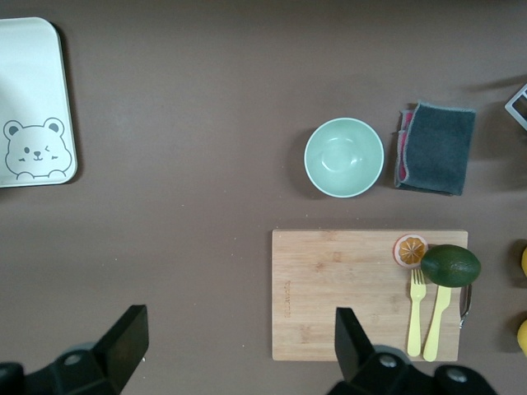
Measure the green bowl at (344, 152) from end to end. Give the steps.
Real span ~ 12.1 cm
Edges: (343, 118), (343, 197)
Apparent span = 197 - 118 = 79 px
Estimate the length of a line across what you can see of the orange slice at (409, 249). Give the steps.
Real span ~ 5.7 cm
Edges: (402, 265), (417, 235)
Apparent span = sqrt((417 - 402)**2 + (265 - 235)**2) = 34 px
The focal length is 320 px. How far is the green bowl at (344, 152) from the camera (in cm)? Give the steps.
Depth = focal length * real span / apparent span = 320 * 12.1 / 79 = 49.0 cm
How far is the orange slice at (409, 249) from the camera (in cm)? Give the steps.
Depth = focal length * real span / apparent span = 320 * 5.7 / 34 = 53.6 cm
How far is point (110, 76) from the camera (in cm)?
53.0
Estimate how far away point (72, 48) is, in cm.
52.6
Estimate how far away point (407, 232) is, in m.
0.54
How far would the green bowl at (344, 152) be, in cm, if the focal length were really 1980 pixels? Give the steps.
Depth = focal length * real span / apparent span = 1980 * 12.1 / 79 = 303.3 cm
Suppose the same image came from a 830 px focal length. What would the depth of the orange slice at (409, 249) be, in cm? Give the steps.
Depth = focal length * real span / apparent span = 830 * 5.7 / 34 = 139.1 cm
